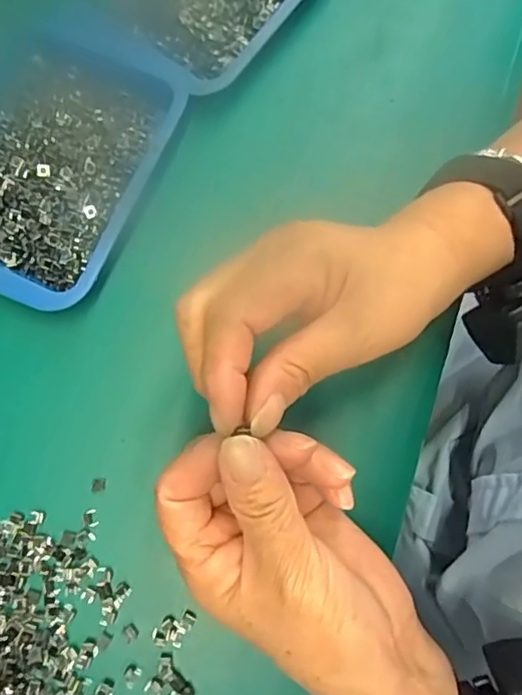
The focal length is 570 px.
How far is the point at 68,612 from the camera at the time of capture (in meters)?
0.29

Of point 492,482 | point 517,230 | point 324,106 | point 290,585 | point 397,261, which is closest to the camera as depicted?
point 290,585

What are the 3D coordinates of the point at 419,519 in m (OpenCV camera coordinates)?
(0.103, 0.113, 0.384)

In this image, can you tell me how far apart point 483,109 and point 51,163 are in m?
0.26

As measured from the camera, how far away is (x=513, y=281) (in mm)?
271

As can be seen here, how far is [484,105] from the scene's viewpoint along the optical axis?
35.1cm

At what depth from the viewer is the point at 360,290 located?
0.22 meters

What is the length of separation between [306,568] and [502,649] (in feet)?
0.33

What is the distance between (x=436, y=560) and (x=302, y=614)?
8.14 inches

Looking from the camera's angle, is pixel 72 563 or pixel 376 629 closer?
pixel 376 629

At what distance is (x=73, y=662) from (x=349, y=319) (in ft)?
0.72

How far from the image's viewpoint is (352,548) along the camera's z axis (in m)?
0.24

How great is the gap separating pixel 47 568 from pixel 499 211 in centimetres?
27.8

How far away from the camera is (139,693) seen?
283 mm

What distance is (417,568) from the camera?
38.5cm

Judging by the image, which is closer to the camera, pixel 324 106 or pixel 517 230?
pixel 517 230

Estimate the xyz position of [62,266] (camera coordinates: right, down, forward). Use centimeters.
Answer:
(-11.2, -4.6, 31.8)

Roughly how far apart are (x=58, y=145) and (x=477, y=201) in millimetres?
228

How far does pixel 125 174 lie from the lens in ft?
1.07

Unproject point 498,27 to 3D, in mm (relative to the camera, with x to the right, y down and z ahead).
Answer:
(142, -193, 355)

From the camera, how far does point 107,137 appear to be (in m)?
0.33

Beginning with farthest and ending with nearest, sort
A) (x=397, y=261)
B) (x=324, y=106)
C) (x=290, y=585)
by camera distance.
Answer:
1. (x=324, y=106)
2. (x=397, y=261)
3. (x=290, y=585)

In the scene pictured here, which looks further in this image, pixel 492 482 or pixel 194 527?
pixel 492 482
